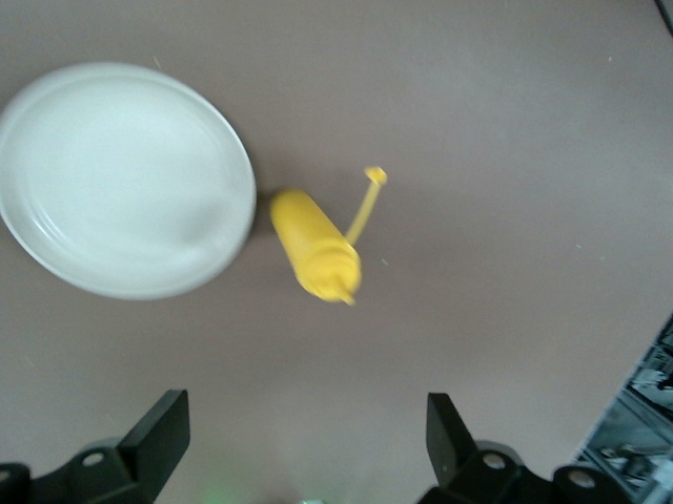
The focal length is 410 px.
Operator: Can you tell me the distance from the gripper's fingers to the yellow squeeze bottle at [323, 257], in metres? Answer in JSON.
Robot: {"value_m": 0.154}
